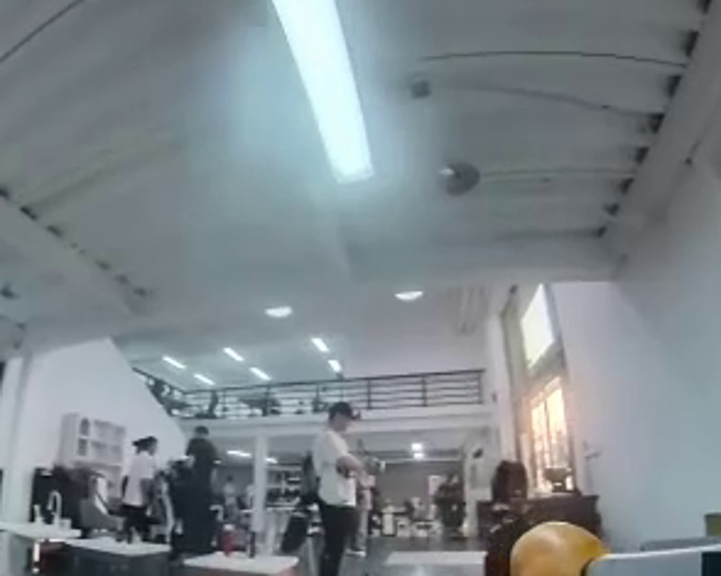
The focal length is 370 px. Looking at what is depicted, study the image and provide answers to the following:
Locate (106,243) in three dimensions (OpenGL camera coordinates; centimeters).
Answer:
(-185.0, 42.9, -252.8)

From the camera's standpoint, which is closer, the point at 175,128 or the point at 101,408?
the point at 175,128

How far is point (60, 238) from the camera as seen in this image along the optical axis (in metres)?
2.35

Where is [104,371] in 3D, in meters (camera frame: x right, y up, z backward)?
(-3.828, -1.025, -4.796)

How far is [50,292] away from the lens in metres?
2.88

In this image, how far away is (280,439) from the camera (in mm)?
5375

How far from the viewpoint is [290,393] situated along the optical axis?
5734 mm

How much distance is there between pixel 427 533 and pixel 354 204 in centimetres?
506.0

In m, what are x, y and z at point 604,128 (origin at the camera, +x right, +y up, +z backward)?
(1.372, 0.995, -2.011)

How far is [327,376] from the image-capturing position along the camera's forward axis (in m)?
6.05

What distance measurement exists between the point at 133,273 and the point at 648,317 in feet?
12.83

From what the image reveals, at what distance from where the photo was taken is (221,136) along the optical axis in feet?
6.29

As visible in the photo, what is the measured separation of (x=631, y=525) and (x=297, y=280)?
3177mm

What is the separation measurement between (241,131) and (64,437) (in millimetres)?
4742

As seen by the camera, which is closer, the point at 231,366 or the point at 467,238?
the point at 467,238

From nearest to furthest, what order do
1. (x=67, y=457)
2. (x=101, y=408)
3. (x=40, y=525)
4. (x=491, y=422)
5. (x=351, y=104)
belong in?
(x=351, y=104), (x=40, y=525), (x=67, y=457), (x=101, y=408), (x=491, y=422)

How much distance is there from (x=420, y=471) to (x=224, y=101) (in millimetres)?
5562

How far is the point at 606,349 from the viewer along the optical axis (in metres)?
2.87

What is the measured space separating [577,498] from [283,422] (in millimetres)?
4361

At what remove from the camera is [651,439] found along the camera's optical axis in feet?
6.65

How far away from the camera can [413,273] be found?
286.6 centimetres

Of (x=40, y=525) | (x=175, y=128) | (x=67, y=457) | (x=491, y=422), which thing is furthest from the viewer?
(x=491, y=422)

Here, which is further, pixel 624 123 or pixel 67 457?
pixel 67 457
